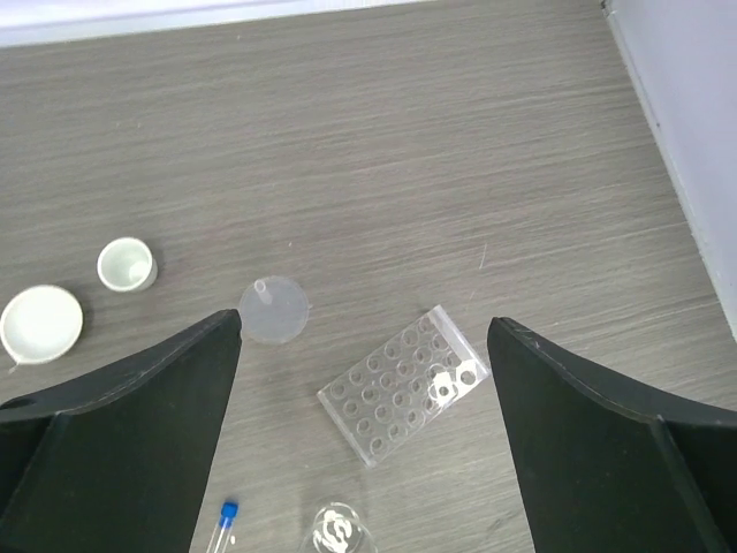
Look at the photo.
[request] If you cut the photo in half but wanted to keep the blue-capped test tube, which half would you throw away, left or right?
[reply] Right.
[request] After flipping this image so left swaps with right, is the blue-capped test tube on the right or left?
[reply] Right.
